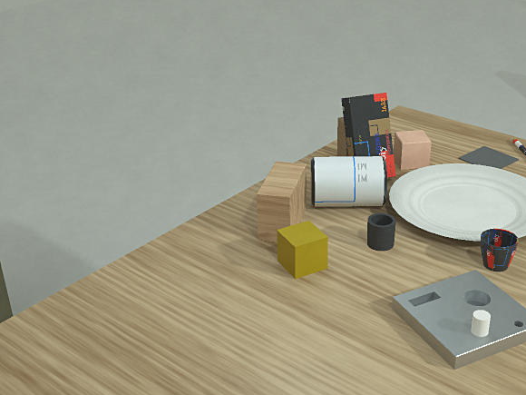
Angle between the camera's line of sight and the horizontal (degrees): 29°
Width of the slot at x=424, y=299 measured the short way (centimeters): 1.4 cm
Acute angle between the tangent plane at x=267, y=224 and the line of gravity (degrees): 0°
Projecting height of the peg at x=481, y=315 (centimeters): 2.3 cm
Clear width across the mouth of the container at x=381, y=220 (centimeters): 2.9 cm
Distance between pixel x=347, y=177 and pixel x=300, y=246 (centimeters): 18.0 cm
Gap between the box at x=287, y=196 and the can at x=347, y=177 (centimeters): 0.7 cm
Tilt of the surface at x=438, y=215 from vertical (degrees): 89°
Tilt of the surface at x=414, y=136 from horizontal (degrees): 0°
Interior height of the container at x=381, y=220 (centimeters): 3.2 cm
